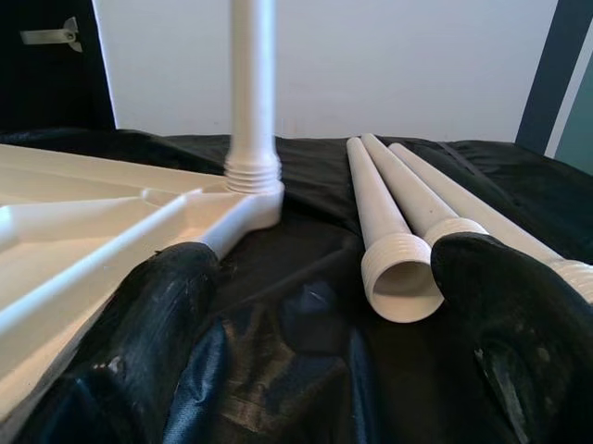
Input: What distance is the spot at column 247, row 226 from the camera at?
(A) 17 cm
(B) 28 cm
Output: B
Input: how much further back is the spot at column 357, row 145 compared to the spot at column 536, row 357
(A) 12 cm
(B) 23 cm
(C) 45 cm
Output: C
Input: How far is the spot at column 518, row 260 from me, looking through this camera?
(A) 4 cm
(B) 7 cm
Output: B
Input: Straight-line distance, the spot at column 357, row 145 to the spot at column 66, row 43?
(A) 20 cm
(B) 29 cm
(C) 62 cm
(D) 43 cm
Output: C
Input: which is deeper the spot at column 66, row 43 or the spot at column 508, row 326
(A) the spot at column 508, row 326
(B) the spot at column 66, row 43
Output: B
